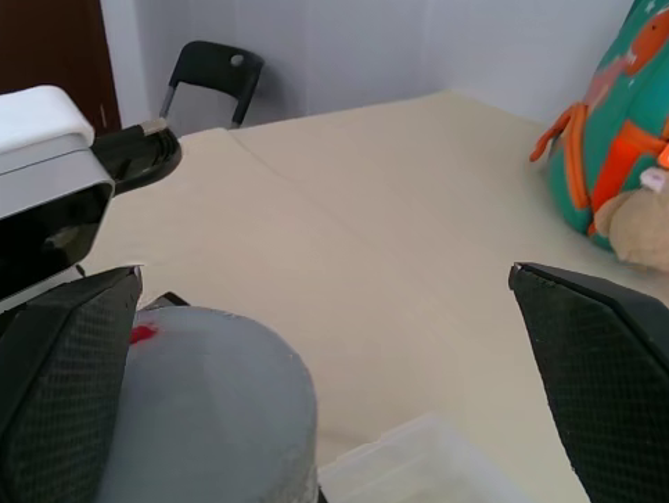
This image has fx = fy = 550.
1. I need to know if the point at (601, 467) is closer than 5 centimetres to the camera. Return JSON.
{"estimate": false}
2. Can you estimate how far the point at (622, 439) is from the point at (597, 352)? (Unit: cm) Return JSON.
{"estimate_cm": 1.1}
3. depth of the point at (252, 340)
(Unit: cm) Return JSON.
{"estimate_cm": 11.4}
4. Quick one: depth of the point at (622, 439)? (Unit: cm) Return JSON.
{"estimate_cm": 7.3}
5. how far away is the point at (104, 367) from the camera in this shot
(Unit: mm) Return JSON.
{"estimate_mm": 78}
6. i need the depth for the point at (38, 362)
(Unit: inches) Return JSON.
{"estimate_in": 2.4}
